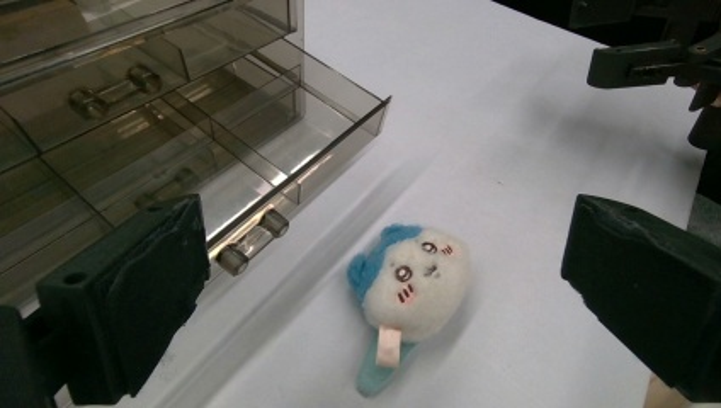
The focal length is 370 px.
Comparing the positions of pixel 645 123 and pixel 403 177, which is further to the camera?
pixel 645 123

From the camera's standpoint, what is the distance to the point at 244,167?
0.247 m

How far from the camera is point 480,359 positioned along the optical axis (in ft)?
0.621

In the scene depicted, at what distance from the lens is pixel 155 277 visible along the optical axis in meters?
0.069

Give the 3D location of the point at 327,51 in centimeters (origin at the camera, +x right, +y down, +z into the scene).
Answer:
(-3.1, -14.2, 34.4)

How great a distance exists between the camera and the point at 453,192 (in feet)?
0.839

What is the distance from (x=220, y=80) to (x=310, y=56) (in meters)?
0.055

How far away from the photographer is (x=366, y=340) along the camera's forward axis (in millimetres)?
189

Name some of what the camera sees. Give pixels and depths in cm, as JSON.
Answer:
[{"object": "small plush toy", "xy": [408, 284], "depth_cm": 17.5}]

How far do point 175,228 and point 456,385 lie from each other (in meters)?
0.160

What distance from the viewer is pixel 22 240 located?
0.155 m

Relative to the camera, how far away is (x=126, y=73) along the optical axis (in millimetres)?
159

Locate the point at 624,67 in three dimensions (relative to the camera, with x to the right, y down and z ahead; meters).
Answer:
(0.154, -0.080, 0.213)

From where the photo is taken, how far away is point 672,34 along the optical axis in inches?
9.76

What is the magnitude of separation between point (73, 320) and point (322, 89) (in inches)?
7.99

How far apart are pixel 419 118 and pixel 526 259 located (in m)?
0.138
